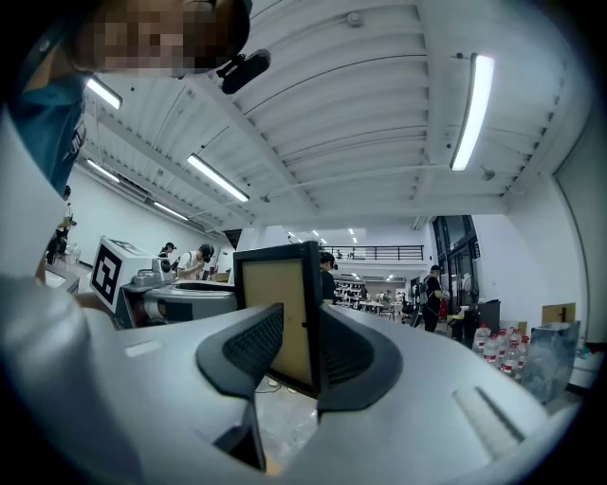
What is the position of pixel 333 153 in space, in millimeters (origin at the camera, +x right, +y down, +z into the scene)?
(369, -1082, 1675)

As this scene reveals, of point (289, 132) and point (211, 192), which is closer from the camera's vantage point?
point (289, 132)

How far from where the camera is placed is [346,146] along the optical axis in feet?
5.023

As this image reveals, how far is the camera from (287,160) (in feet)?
6.168

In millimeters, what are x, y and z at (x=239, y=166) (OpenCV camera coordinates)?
(-1050, -1157, 2058)

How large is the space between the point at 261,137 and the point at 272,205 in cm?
169.6

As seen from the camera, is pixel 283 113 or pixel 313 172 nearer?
pixel 283 113

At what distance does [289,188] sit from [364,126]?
4.329 ft

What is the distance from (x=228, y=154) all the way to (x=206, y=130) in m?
0.486

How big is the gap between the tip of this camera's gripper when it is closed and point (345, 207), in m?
2.735

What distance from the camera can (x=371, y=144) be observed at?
4.693 feet

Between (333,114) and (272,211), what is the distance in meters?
2.576

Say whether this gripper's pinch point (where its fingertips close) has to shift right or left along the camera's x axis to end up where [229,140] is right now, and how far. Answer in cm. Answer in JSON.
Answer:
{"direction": "left", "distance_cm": 100.6}

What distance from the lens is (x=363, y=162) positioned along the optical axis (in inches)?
67.26

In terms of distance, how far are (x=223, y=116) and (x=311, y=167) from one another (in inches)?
51.04

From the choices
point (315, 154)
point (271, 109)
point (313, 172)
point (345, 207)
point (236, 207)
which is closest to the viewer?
point (271, 109)

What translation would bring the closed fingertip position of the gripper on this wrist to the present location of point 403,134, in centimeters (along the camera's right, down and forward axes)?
(109.4, -119.8, 107.7)

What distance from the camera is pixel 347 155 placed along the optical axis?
5.451 ft

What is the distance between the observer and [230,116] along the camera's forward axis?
3.742ft

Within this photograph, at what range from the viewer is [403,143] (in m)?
1.293

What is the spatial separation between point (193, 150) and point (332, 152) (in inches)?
83.88

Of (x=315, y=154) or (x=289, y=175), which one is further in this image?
(x=289, y=175)

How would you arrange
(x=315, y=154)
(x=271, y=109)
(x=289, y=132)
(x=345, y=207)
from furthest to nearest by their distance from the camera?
(x=345, y=207) → (x=315, y=154) → (x=289, y=132) → (x=271, y=109)

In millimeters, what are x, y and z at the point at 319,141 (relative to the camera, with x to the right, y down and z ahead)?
(174, -1162, 1535)

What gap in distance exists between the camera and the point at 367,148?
1490mm

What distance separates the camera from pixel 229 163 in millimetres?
2011
